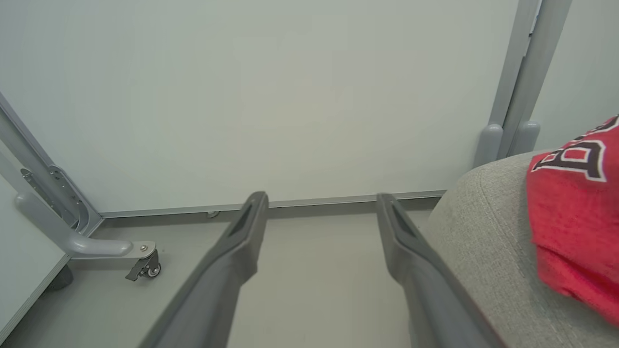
Q1. The pale wall at [290, 91] is less than 90 centimeters from camera, true?
A1. yes

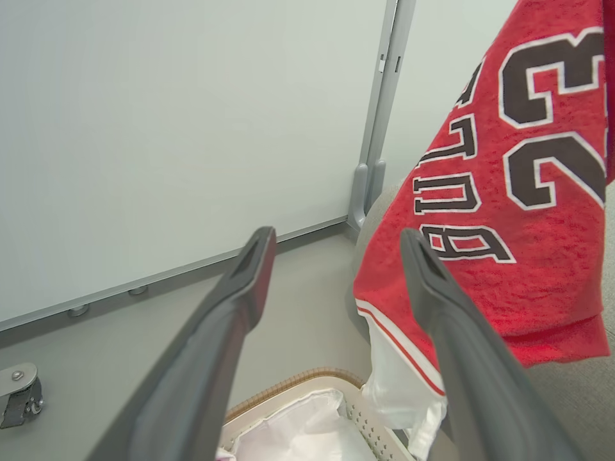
Q2. Pixel [188, 131] is less than 90 centimeters from camera, true?
A2. yes

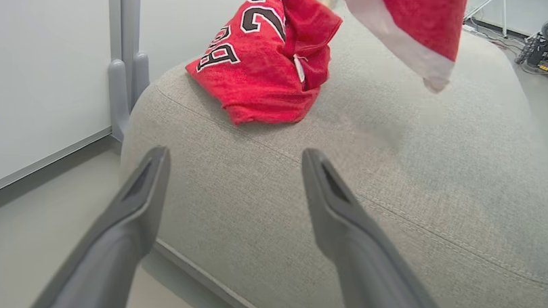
Q3. The grey seat at [401, 179] is less than 80 centimeters from camera, true?
A3. yes

